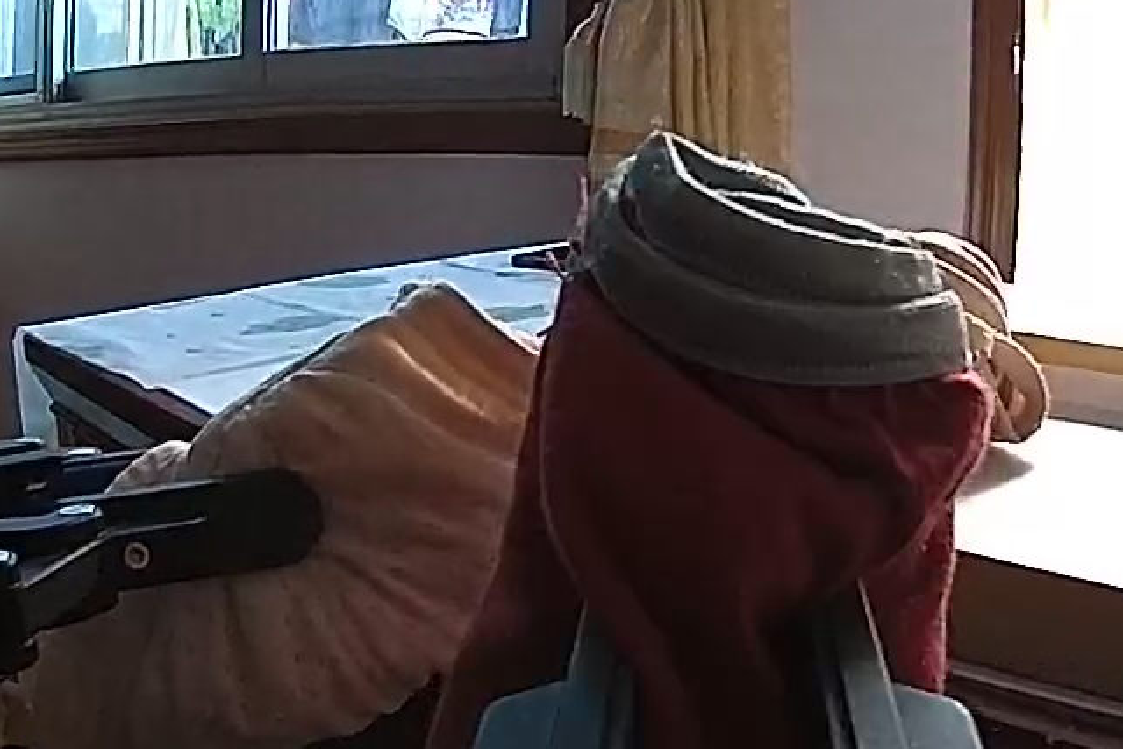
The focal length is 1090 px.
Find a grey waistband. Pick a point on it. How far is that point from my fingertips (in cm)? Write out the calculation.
Where the fingertips would meet: at (722, 621), depth: about 12.9 cm
Grey waistband: at (715, 256), depth: about 11.9 cm
Forward = object depth - fingertip depth = 11.9 - 12.9 = -1.0 cm
Right of the fingertips: about -0.1 cm
Down from the fingertips: about -4.4 cm
Distance = sqrt(forward^2 + right^2 + down^2) = sqrt((-1.0)^2 + (-0.1)^2 + (-4.4)^2) = 4.5 cm
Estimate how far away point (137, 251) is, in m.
1.62
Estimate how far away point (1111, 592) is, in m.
0.22
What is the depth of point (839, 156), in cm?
135.7
